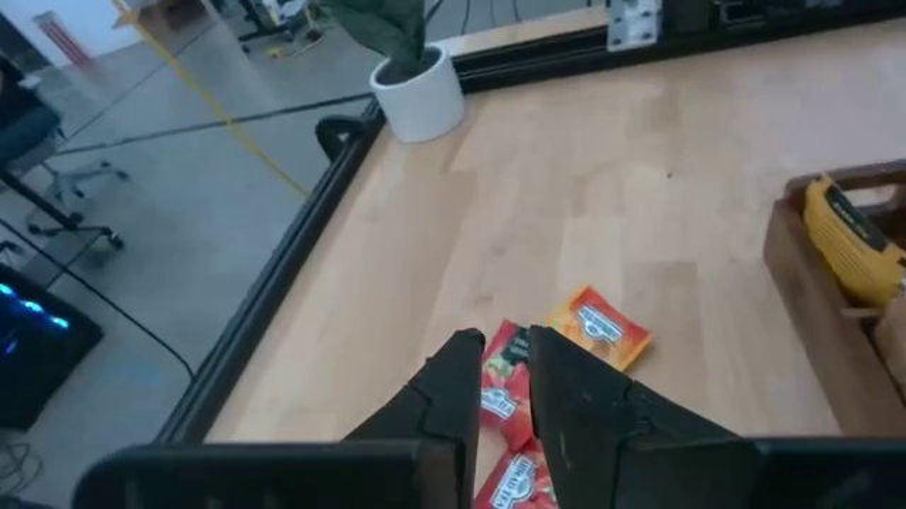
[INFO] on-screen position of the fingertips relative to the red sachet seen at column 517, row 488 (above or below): above
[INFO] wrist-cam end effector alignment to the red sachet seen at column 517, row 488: right 2.2cm, then down 14.3cm
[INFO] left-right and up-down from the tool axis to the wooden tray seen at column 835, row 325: right 17.2cm, then down 4.9cm
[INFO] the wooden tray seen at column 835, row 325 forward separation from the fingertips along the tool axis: 9.8cm
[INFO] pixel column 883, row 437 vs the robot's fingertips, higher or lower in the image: lower
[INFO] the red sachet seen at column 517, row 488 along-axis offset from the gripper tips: 9.1cm
